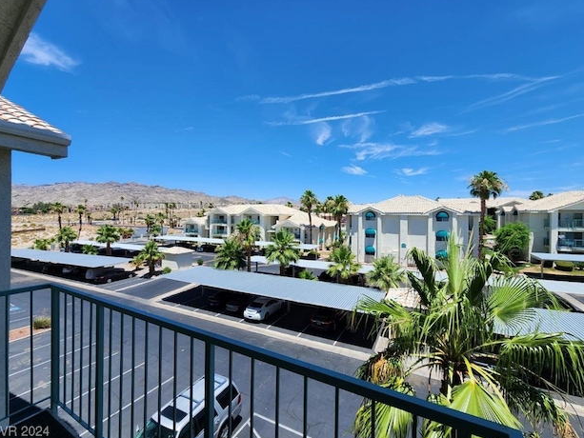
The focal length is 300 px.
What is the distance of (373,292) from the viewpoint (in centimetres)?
1820

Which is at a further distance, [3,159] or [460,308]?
[460,308]

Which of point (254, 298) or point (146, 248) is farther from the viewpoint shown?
point (146, 248)

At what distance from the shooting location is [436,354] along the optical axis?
5.09 m

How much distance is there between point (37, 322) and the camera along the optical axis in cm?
1694

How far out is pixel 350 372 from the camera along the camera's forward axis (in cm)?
1307

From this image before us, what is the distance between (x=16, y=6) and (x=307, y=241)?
46678 mm

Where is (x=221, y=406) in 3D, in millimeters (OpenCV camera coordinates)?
(-1973, 5227, 8421)

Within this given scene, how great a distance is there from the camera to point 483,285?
505cm

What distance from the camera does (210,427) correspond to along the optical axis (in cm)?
217

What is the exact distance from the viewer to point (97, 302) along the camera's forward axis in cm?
287

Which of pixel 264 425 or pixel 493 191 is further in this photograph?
pixel 493 191

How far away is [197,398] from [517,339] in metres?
7.75

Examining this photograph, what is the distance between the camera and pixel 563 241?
33.7 meters

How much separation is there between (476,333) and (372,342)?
1240 cm

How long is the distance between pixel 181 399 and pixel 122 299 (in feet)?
57.6

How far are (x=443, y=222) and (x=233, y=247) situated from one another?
24867 millimetres

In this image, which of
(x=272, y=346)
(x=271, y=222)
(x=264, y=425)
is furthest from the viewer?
(x=271, y=222)

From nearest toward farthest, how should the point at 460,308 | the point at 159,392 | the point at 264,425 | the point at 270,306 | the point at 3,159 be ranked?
the point at 159,392 → the point at 3,159 → the point at 460,308 → the point at 264,425 → the point at 270,306

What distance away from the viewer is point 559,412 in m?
4.51

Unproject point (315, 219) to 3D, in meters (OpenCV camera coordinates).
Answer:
(4.36, 0.05, 54.78)

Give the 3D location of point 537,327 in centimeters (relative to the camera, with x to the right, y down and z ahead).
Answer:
(369, 162, 448)

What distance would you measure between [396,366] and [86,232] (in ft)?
256
